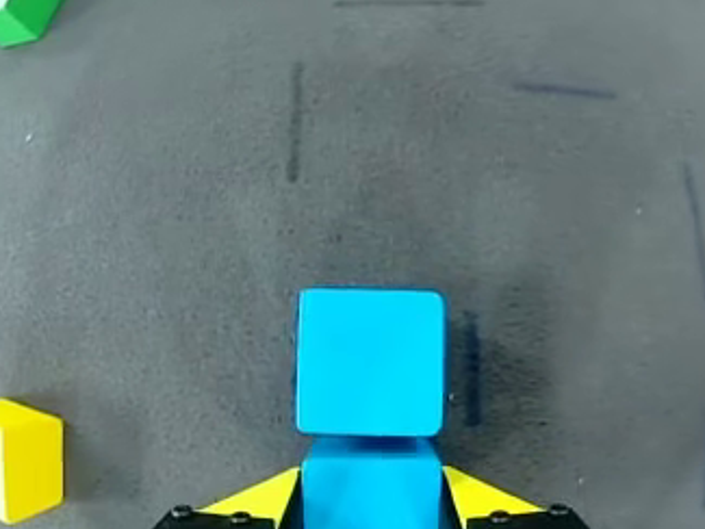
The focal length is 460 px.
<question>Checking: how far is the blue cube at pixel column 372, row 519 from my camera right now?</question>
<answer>0.083 m</answer>
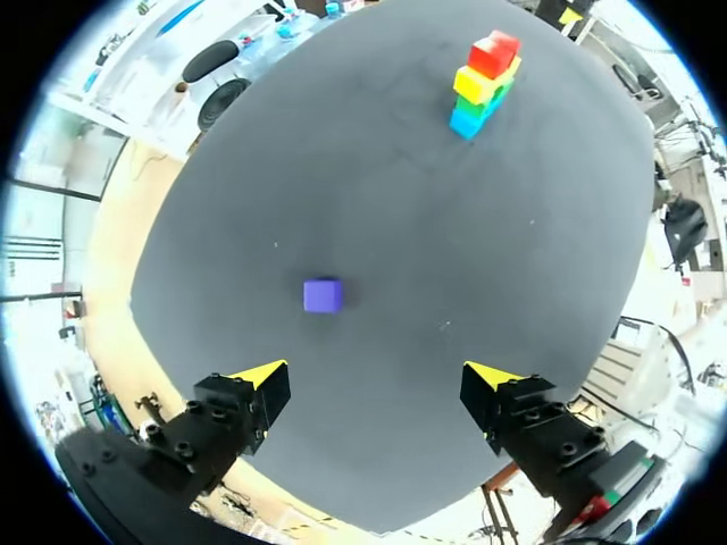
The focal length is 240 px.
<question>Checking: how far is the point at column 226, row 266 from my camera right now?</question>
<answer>0.257 m</answer>
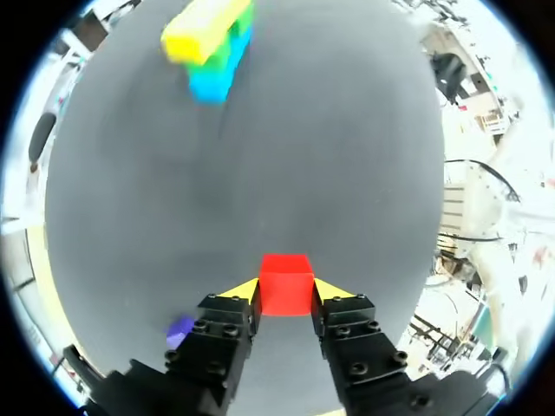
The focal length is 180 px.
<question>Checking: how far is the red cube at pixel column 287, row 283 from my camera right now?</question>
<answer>0.095 m</answer>
